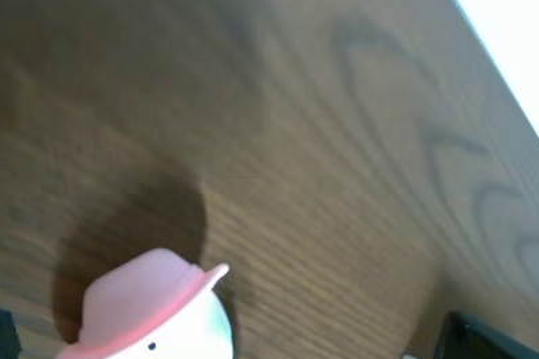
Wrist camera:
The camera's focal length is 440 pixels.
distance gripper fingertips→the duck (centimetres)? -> Something like 4.6 centimeters.
